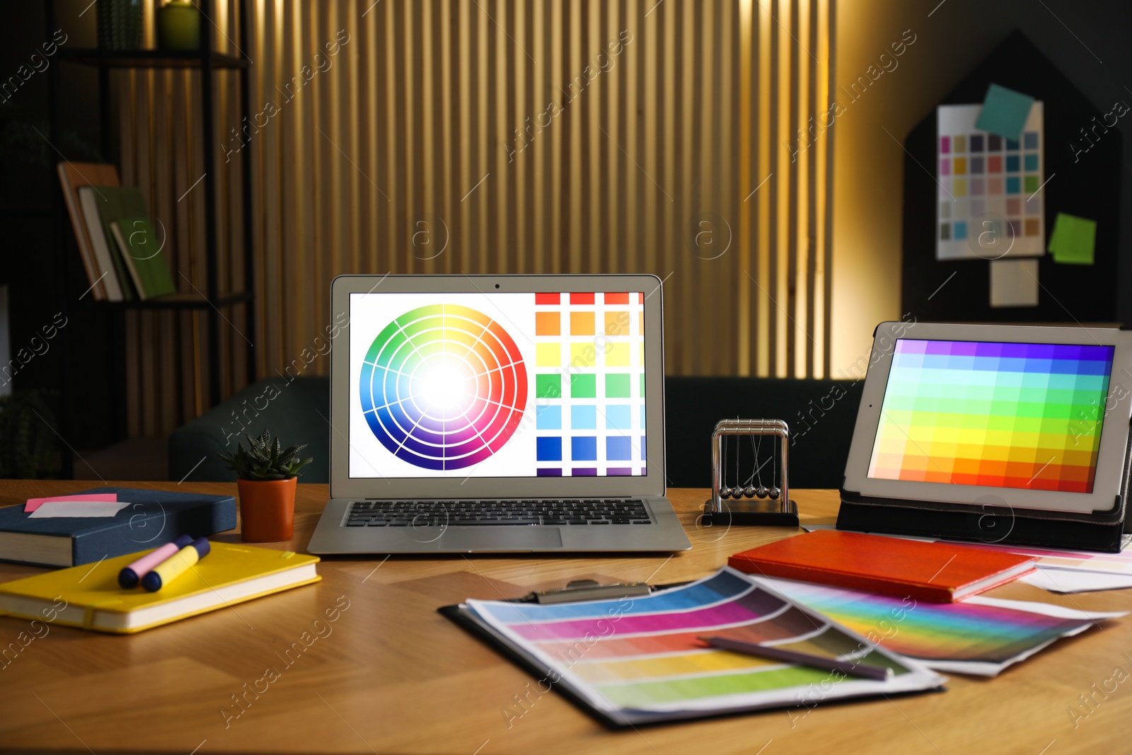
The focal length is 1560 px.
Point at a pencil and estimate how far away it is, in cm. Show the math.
Pixel: (799, 659)
Edges: (700, 639), (890, 675)
Span in the image = √((890 - 700)² + (675 - 639)²) = 193 px
Physical span ≈ 13.1 cm
Distance = focal length · physical span / span in the image = 1560 · 13.1 / 193 = 105.9 cm
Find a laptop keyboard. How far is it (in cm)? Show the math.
Pixel: (496, 511)
Edges: (347, 516), (648, 511)
Span in the image = √((648 - 347)² + (516 - 511)²) = 301 px
Physical span ≈ 28.1 cm
Distance = focal length · physical span / span in the image = 1560 · 28.1 / 301 = 145.6 cm
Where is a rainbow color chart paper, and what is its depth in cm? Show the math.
Pixel: (673, 656)
Edges: (480, 622), (945, 679)
Span in the image = √((945 - 480)² + (679 - 622)²) = 468 px
Physical span ≈ 32.4 cm
Distance = focal length · physical span / span in the image = 1560 · 32.4 / 468 = 108.0 cm
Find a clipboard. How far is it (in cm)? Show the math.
Pixel: (695, 702)
Edges: (441, 611), (944, 679)
Span in the image = √((944 - 441)² + (679 - 611)²) = 508 px
Physical span ≈ 33.8 cm
Distance = focal length · physical span / span in the image = 1560 · 33.8 / 508 = 103.8 cm
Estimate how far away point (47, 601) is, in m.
1.159
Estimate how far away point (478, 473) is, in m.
1.518
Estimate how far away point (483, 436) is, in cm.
152.1
